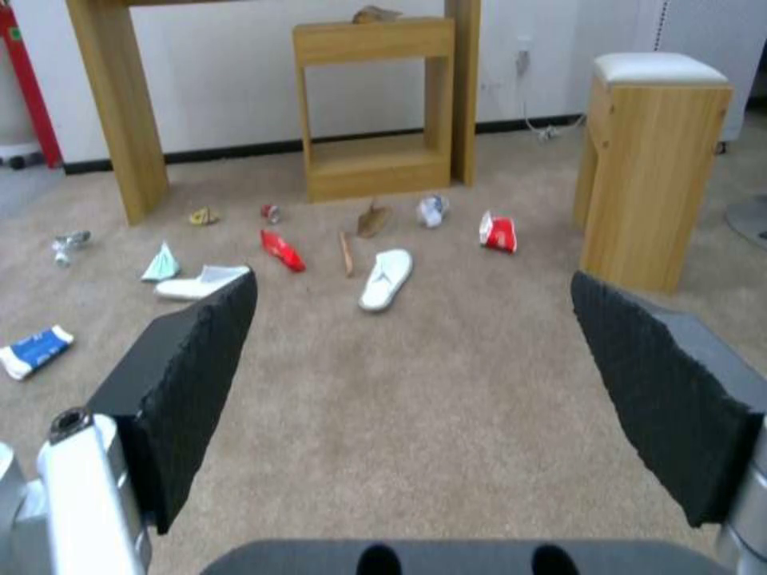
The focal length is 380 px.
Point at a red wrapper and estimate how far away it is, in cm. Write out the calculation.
Position in the image: (496, 230)
Opposite edges: (479, 227), (515, 236)
Size in pixels = √((515 - 479)² + (236 - 227)²) = 37 px
Physical size ≈ 11.1 cm
Distance = focal length · physical size / size in pixels = 380 · 11.1 / 37 = 114.0 cm
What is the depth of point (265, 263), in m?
1.195
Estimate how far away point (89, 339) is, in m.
0.954
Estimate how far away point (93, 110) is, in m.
1.855
